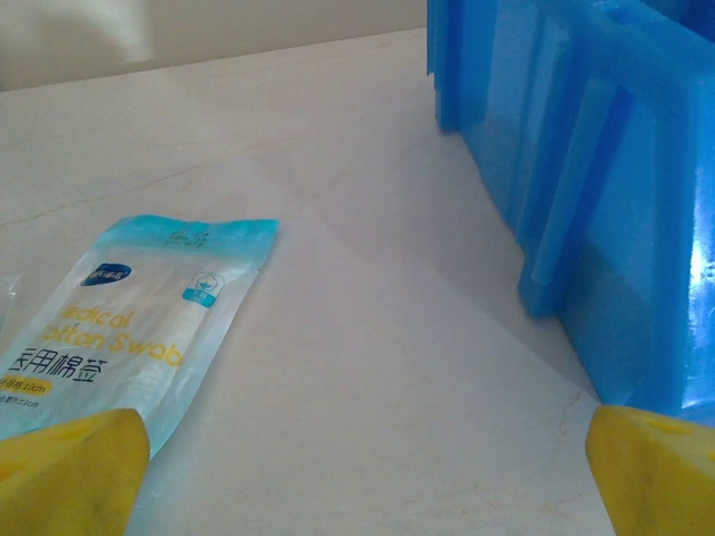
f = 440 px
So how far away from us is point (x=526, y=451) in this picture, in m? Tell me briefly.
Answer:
The estimated depth of point (x=526, y=451) from the camera is 0.143 metres.
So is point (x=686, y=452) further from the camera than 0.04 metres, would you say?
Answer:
yes
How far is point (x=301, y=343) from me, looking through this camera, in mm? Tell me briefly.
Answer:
Point (x=301, y=343) has a depth from the camera of 179 millimetres.
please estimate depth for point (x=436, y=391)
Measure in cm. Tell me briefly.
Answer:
The depth of point (x=436, y=391) is 16.0 centimetres.
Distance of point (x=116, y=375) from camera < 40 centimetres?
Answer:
yes
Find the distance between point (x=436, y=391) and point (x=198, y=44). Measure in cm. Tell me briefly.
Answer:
Point (x=198, y=44) lies at a distance from point (x=436, y=391) of about 37.8 centimetres.
